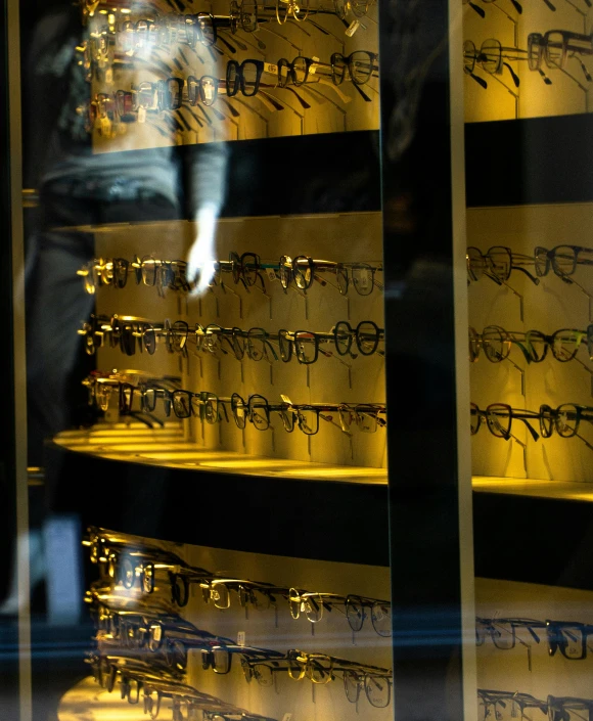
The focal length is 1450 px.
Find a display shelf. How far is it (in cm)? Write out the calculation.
Location: (221, 496)
Edges: (49, 468), (386, 524)
Apparent span = √((386 - 49)² + (524 - 468)²) = 342 px
Physical span ≈ 100.0 cm
Distance = focal length × physical span / apparent span = 1450 × 100.0 / 342 = 424.0 cm
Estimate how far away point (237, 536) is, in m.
4.232
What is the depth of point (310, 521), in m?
4.132
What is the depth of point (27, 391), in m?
4.313
